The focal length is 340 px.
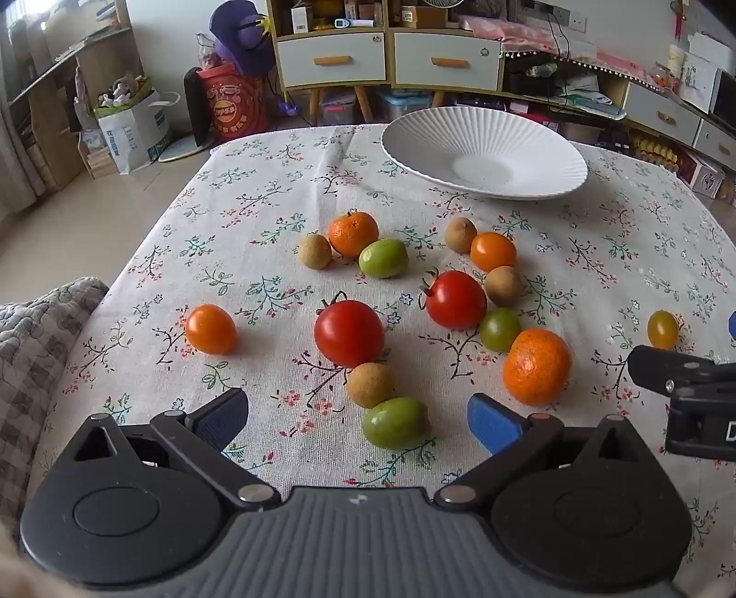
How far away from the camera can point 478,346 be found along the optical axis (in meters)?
0.208

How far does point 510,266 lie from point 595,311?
82mm

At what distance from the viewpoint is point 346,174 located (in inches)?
13.25

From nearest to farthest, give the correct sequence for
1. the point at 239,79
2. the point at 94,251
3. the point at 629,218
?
the point at 629,218 → the point at 94,251 → the point at 239,79

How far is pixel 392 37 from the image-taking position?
0.839 meters

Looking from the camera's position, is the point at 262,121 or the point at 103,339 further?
the point at 262,121

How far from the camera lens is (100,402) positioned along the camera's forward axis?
197mm

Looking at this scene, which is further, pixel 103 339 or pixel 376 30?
pixel 376 30

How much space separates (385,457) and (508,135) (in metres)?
0.369

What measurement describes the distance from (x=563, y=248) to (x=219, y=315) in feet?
0.902

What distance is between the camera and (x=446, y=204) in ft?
0.980

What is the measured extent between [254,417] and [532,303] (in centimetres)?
20.0

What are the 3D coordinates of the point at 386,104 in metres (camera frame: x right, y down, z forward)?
(0.108, -0.795, 1.120)

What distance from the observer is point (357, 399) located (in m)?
0.178

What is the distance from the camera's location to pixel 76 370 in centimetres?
21.3

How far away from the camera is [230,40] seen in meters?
0.863

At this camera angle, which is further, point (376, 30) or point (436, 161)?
point (376, 30)

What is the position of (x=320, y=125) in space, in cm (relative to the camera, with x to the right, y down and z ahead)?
(-14.5, -73.2, 117.6)

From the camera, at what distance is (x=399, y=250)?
0.771 ft

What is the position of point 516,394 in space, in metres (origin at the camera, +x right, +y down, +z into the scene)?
(0.085, 0.043, 0.168)

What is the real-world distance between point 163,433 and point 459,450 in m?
0.147

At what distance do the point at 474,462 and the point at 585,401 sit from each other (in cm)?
8.2

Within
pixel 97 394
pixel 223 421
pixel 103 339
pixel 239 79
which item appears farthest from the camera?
pixel 239 79
